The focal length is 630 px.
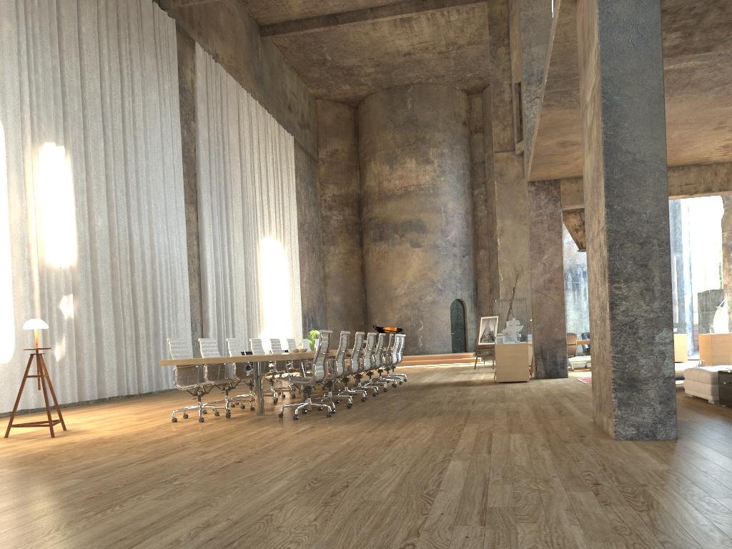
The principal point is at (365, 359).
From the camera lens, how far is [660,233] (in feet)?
15.3

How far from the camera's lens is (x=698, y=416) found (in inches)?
231

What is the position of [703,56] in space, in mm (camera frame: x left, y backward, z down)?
(-3762, -6997, -3379)

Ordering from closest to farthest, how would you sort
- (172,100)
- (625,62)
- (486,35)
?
(625,62), (172,100), (486,35)

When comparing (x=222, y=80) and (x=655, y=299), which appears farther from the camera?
(x=222, y=80)

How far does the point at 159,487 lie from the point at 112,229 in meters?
9.46

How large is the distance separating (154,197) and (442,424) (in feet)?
32.9

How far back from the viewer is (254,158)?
19.3 metres

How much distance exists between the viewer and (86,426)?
7.62m

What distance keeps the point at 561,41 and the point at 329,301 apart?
21185mm

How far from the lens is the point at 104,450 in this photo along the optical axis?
553cm

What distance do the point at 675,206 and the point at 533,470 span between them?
2764 cm

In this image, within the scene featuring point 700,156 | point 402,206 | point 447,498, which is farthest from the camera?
point 402,206

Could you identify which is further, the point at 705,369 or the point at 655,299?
the point at 705,369

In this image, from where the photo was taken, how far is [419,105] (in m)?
26.0

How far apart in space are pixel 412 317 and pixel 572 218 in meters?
8.02

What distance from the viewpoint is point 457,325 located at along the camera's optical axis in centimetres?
2674

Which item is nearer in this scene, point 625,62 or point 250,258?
point 625,62

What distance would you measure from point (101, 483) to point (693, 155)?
11.0m

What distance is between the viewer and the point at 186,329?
14.7 metres

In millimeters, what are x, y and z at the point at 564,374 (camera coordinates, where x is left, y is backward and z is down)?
(-3857, -12214, 287)

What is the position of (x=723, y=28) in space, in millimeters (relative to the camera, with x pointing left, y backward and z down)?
(-2924, -5145, -2707)

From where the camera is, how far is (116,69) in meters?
12.4
